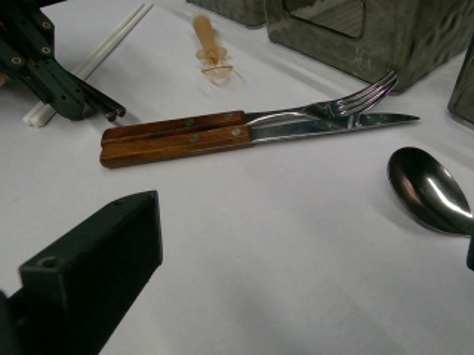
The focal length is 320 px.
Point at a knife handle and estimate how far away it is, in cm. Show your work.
Pixel: (138, 151)
Edge pixels: (99, 157), (250, 135)
Size in pixels = √((250 − 99)² + (157 − 135)²) = 153 px
Physical size ≈ 9.7 cm
Distance from the camera = focal length × physical size / size in pixels = 320 × 9.7 / 153 = 20.3 cm
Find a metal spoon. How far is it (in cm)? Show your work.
Pixel: (425, 188)
Edge pixels: (396, 151), (465, 234)
Size in pixels = √((465 − 396)² + (234 − 151)²) = 108 px
Physical size ≈ 5.0 cm
Distance from the camera = focal length × physical size / size in pixels = 320 × 5.0 / 108 = 14.8 cm
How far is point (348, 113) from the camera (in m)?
0.21
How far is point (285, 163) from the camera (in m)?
0.20
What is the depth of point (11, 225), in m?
0.18
